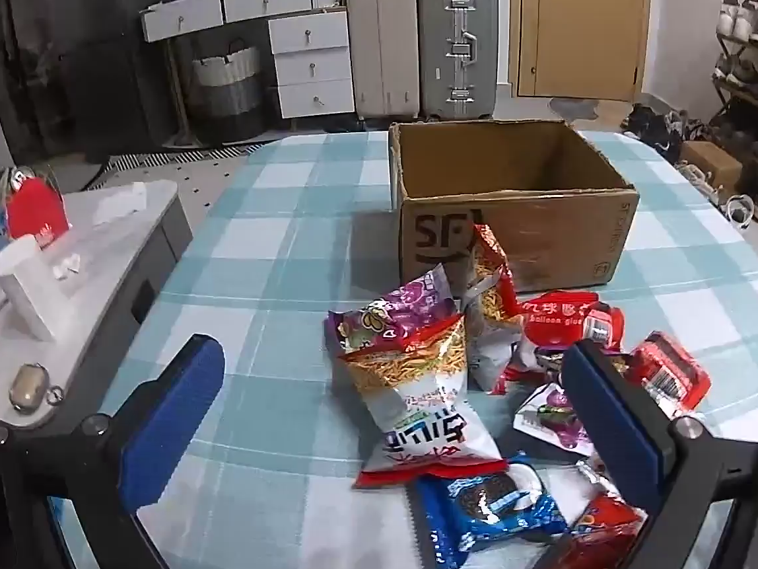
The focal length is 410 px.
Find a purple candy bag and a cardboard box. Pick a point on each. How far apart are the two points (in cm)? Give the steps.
Purple candy bag: pixel (420, 303), depth ≈ 38.5 cm
Cardboard box: pixel (559, 208), depth ≈ 38.1 cm
Gap in the image plane ≈ 16.6 cm
Depth gap = 38.5 - 38.1 = 0.4 cm
Straight-line distance = √(gap in the image plane² + depth gap²) = √(16.6² + 0.4²) = 16.6 cm
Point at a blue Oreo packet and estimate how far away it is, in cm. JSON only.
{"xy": [471, 512], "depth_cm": 22.8}
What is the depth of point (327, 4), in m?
1.918
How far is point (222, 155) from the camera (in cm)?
223.5
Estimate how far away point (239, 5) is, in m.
1.874
